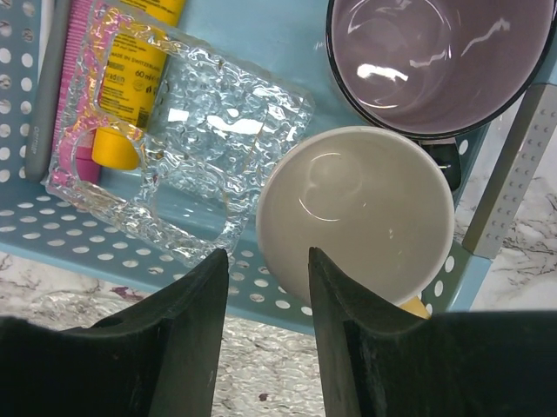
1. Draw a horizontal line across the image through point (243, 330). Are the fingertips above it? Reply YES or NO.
YES
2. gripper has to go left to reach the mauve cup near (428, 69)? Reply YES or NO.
NO
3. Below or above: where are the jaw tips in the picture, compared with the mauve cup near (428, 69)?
below
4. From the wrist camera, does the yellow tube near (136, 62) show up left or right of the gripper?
left
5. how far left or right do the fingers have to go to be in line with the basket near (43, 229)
13.4 cm to the left
